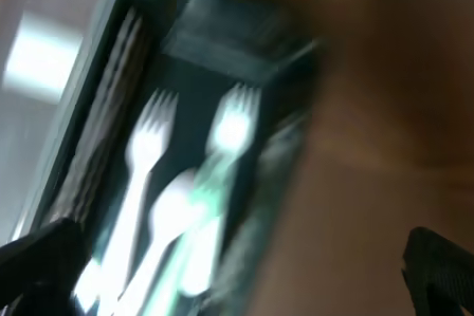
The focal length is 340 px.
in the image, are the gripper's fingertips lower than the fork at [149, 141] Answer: Yes
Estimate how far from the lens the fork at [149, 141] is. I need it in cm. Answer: About 27.1 centimetres
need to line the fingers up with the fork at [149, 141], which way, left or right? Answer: Left
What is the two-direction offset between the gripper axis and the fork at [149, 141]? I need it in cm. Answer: 7.3 centimetres left, 5.3 centimetres down
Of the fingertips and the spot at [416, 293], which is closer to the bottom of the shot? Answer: The spot at [416, 293]
